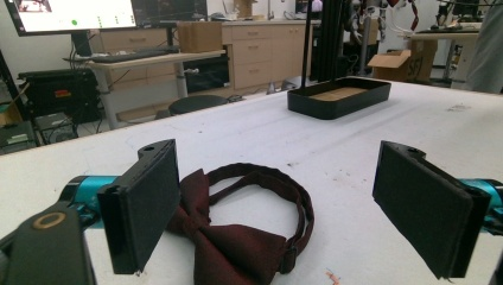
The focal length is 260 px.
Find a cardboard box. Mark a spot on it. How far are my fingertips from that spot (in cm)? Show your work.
Where the fingertips would meet: at (273, 159), depth ≈ 11.4 cm
Cardboard box: at (199, 33), depth ≈ 157.4 cm
Ahead = object depth − fingertip depth = 157.4 − 11.4 = 146.0 cm
Right of the fingertips ≈ -32.7 cm
Down from the fingertips ≈ -67.3 cm
Total distance = √(ahead² + right² + down²) = √(146.0² + (-32.7)² + (-67.3)²) = 164.1 cm
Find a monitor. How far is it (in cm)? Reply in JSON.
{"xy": [43, 17], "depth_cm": 125.4}
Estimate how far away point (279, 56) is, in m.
3.21
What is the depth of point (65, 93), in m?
2.20
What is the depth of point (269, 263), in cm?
13.6
